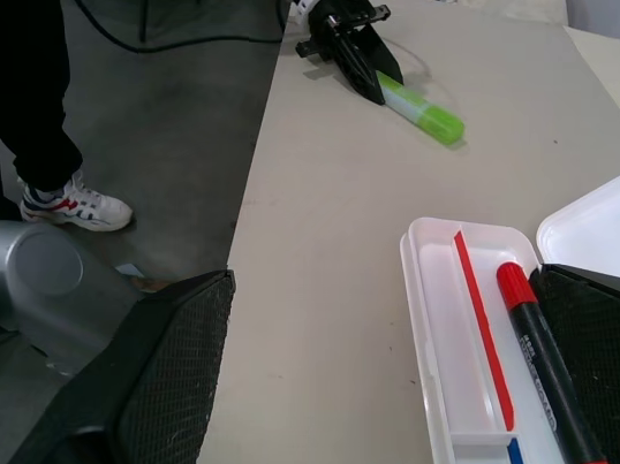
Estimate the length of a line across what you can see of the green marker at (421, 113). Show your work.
Physical size ≈ 8.6 cm
Edge pixels: (383, 91), (462, 137)
Size in the image = √((462 - 383)² + (137 - 91)²) = 91 px
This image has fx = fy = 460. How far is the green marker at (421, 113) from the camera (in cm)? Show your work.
Depth = focal length × physical size / size in the image = 460 × 8.6 / 91 = 43.5 cm
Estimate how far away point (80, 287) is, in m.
0.386
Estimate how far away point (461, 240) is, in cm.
31.4
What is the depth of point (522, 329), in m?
0.269
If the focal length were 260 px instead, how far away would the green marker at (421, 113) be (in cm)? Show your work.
Depth = focal length × physical size / size in the image = 260 × 8.6 / 91 = 24.6 cm
